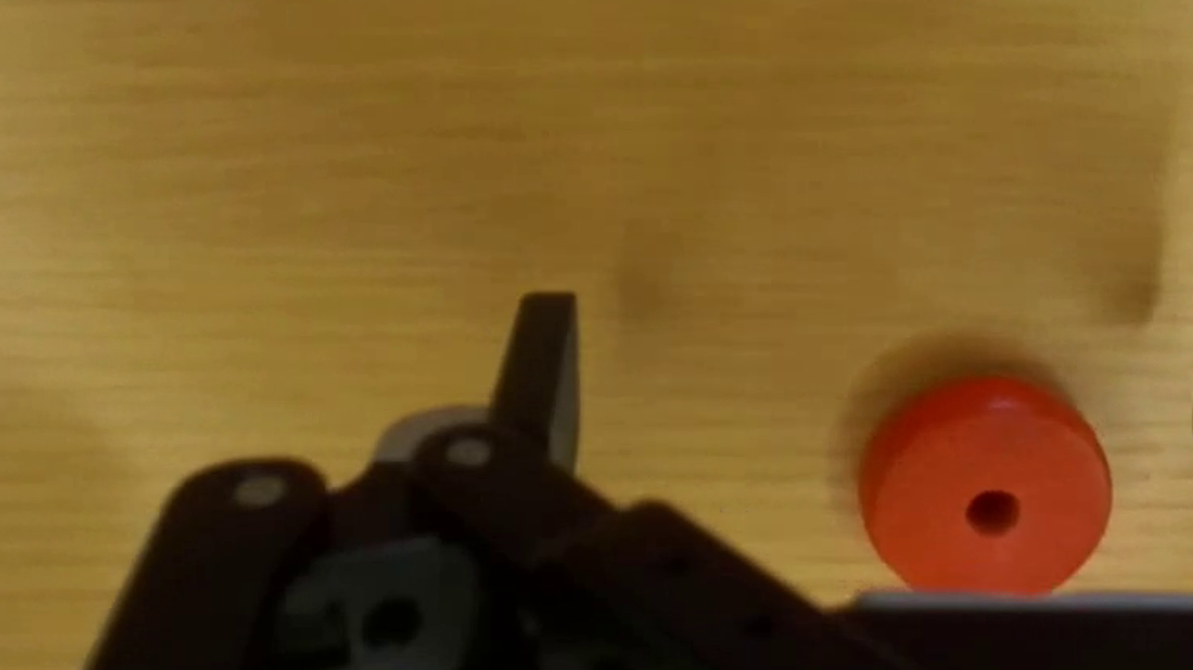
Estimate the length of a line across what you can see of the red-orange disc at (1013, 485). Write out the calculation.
Physical size ~ 3.6 cm
Edges: (860, 479), (1110, 490)
Apparent size = sqrt((1110 - 860)**2 + (490 - 479)**2) = 250 px
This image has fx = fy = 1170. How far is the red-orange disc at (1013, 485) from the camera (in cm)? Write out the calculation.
Depth = focal length * physical size / apparent size = 1170 * 3.6 / 250 = 16.8 cm
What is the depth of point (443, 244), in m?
0.168
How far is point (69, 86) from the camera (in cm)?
16.0
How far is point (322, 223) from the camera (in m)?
0.167
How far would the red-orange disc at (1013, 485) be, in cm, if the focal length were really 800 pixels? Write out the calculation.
Depth = focal length * physical size / apparent size = 800 * 3.6 / 250 = 11.5 cm
